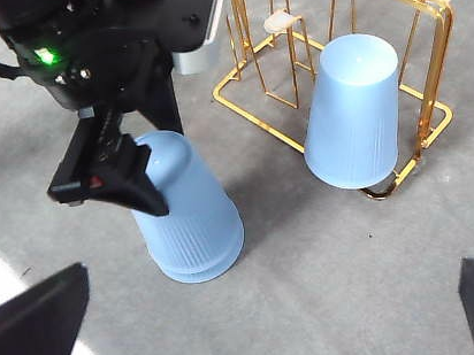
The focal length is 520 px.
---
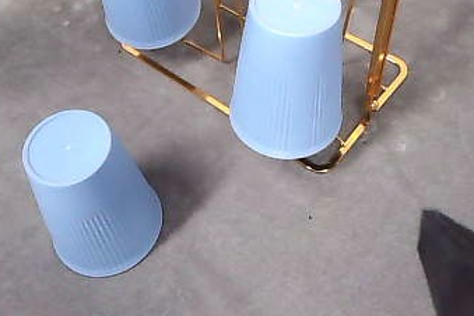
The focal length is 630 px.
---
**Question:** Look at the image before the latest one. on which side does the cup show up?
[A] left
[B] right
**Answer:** B

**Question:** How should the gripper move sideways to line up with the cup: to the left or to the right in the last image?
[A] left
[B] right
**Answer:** A

